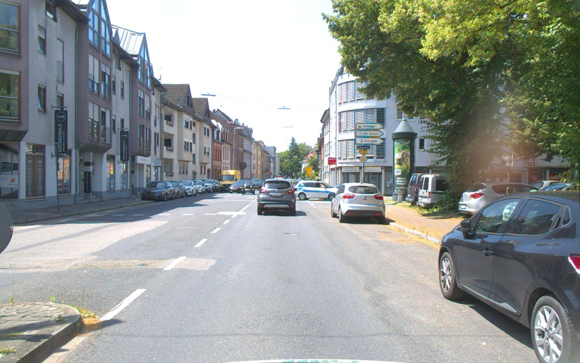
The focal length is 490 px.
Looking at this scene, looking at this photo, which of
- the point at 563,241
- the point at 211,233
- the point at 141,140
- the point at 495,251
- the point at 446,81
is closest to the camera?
the point at 563,241

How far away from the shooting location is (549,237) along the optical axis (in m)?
4.28

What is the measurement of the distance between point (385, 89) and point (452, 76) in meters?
5.07

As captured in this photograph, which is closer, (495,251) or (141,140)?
(495,251)

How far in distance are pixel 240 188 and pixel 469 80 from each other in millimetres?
39874

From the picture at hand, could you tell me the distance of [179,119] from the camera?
60.4 meters

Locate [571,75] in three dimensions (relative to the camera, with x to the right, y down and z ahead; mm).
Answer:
(7509, -2676, 13248)

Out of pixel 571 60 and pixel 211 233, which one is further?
pixel 211 233

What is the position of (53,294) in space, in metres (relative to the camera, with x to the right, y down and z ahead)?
(-3.21, 1.47, 6.49)

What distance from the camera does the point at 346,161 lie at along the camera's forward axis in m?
49.6

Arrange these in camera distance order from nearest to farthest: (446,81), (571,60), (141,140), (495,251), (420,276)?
(495,251)
(420,276)
(571,60)
(446,81)
(141,140)

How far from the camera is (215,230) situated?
15.0 meters

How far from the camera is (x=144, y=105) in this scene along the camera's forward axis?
4358 cm

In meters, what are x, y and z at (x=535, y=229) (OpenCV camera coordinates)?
(2.29, 0.46, 4.65)

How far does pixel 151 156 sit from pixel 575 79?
138 feet

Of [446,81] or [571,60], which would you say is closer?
[571,60]

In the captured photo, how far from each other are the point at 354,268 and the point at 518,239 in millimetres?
3957

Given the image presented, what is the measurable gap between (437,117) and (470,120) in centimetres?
195

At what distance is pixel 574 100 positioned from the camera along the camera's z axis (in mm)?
12490

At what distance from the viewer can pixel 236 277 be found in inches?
307

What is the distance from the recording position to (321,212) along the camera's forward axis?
24.2 metres

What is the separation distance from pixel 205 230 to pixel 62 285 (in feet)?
26.0

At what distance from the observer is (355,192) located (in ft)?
61.5
